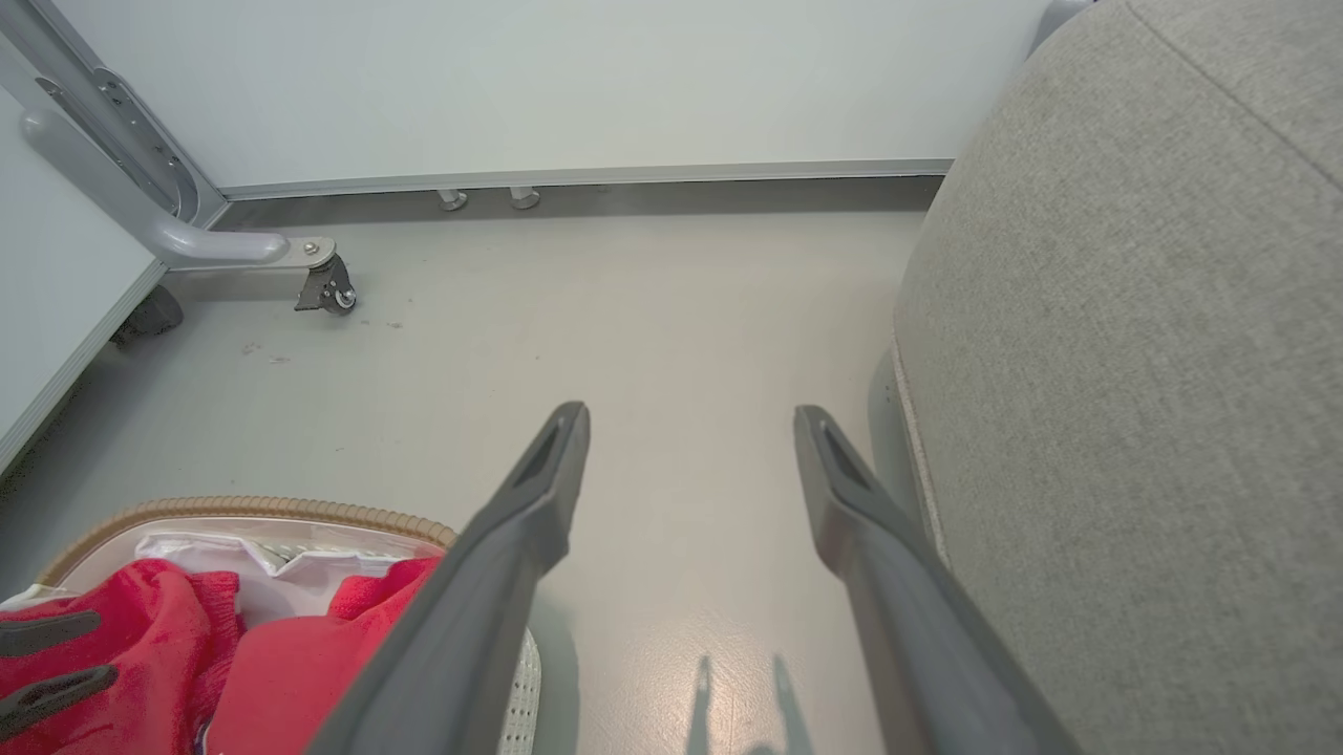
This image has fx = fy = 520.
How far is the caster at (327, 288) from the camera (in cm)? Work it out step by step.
Physical span ~ 5.8 cm
Edge pixels: (325, 309), (330, 257)
Span in the image = sqrt((330 - 325)**2 + (309 - 257)**2) = 52 px
Distance from the camera = focal length * physical span / span in the image = 520 * 5.8 / 52 = 58.0 cm
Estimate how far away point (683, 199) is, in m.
0.664
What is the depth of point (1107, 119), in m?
0.182
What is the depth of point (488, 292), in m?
0.598
